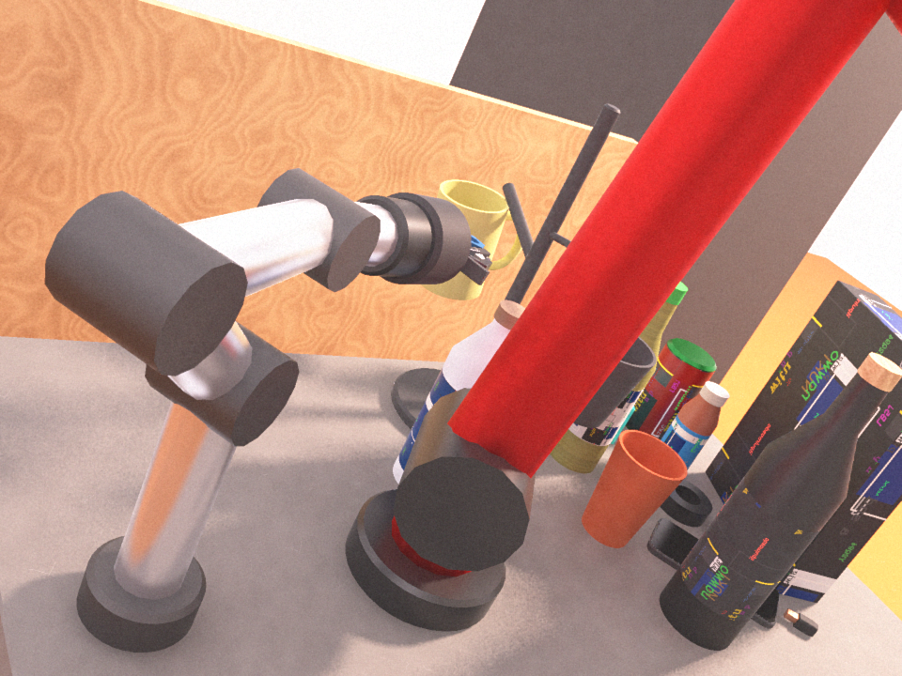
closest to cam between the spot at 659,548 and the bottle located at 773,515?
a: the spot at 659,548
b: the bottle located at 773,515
b

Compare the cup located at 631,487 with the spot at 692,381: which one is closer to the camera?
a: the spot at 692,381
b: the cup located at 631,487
b

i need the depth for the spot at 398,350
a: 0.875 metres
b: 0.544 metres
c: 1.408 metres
c

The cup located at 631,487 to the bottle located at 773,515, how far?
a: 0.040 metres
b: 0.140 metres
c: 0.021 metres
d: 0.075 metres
b

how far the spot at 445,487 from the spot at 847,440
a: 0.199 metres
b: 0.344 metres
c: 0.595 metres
b

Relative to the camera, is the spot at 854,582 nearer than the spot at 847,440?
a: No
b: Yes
a

